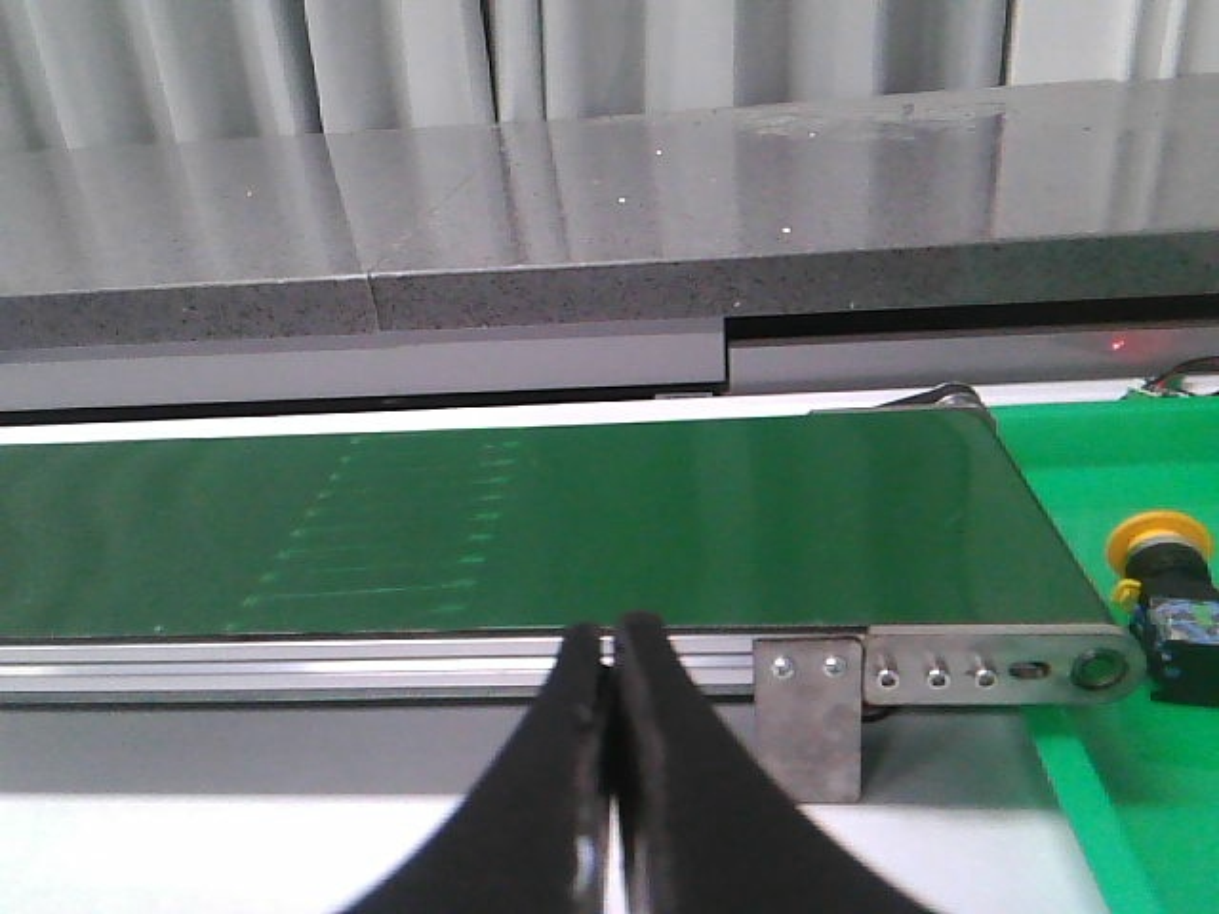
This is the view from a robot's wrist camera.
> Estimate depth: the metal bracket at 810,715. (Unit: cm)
Looks like 30.3cm.
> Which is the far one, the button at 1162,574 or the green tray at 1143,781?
The button is deeper.
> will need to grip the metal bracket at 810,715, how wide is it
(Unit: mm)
It measures about 33mm.
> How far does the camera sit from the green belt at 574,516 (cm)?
Its depth is about 36.5cm.
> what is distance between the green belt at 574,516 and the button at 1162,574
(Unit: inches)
About 9.0in, straight-line.
